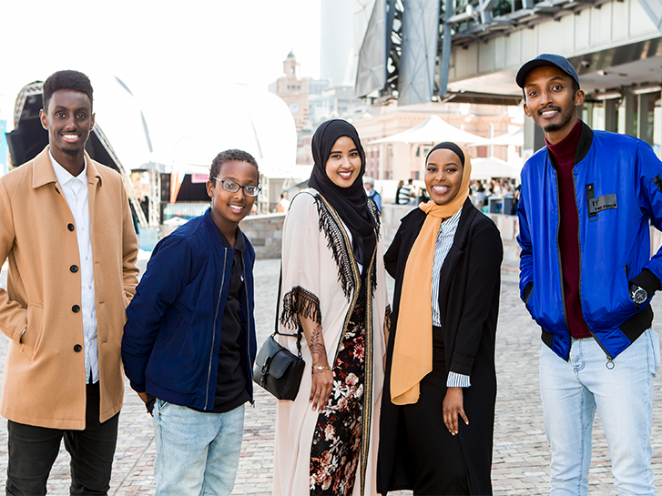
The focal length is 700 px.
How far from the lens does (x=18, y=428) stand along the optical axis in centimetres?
277

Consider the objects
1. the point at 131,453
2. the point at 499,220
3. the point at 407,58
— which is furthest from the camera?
the point at 407,58

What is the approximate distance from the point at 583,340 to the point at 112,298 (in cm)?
193

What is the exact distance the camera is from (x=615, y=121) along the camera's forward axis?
76.1 ft

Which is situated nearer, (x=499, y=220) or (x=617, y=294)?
(x=617, y=294)

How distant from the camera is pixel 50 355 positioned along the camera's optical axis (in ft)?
8.98

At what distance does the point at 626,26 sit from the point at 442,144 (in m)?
13.9

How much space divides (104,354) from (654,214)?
2.27 metres

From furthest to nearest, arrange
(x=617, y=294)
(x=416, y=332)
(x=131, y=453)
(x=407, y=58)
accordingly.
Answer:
(x=407, y=58) → (x=131, y=453) → (x=416, y=332) → (x=617, y=294)

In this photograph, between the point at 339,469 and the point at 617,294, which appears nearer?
the point at 617,294

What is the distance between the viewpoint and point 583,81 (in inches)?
873

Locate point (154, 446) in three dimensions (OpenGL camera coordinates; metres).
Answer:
(-1.23, -1.39, -4.86)

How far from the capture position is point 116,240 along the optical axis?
2999mm

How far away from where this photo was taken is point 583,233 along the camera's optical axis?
2725mm

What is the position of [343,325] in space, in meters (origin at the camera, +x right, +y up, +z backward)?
(0.06, -0.35, -3.19)

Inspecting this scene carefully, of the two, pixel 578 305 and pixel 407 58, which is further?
pixel 407 58

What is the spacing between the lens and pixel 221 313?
2931 millimetres

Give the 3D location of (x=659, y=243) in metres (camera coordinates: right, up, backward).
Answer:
(5.30, 0.07, -11.19)

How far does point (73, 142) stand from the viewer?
282cm

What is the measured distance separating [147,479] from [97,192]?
6.86 ft

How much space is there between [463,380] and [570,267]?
67 centimetres

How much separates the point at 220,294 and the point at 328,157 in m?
0.79

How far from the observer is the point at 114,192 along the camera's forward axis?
306 cm
